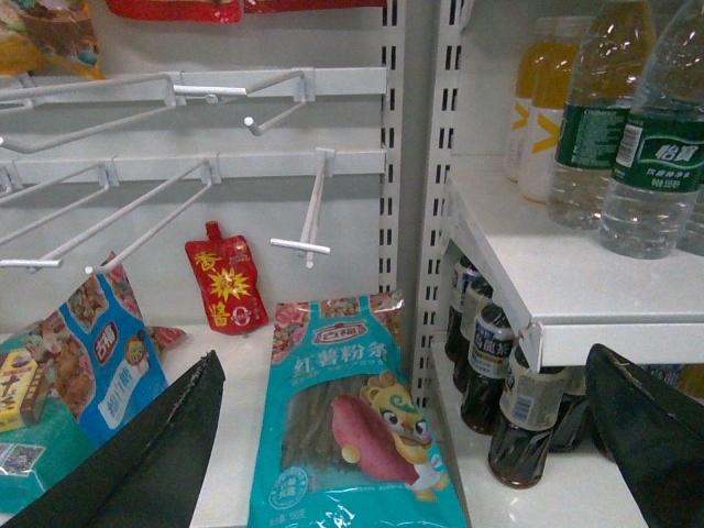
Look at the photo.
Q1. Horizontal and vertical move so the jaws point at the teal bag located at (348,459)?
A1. Left: 0.8 inches, down: 12.1 inches.

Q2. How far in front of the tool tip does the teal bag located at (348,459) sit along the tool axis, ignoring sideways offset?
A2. Around 8.1 inches.

